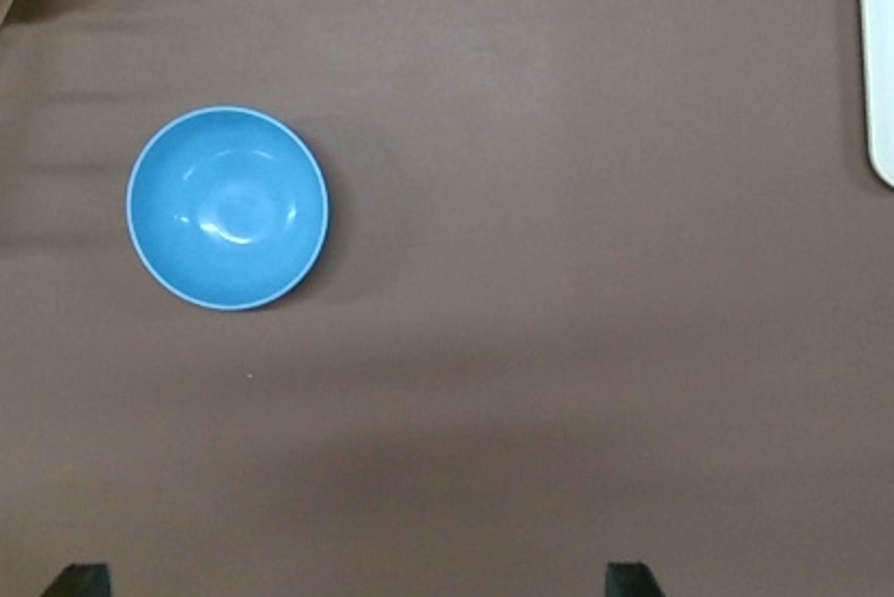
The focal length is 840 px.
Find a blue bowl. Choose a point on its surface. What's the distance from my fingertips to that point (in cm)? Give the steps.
Where the fingertips would meet: pixel (361, 581), depth ≈ 16.4 cm
Blue bowl: pixel (227, 186), depth ≈ 59.0 cm
Ahead = object depth − fingertip depth = 59.0 − 16.4 = 42.6 cm
Right of the fingertips ≈ -12.2 cm
Down from the fingertips ≈ -11.9 cm
Distance = √(ahead² + right² + down²) = √(42.6² + (-12.2)² + (-11.9)²) = 45.9 cm
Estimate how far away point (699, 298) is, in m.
0.60
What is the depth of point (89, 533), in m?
0.63
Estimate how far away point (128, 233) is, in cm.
60.4
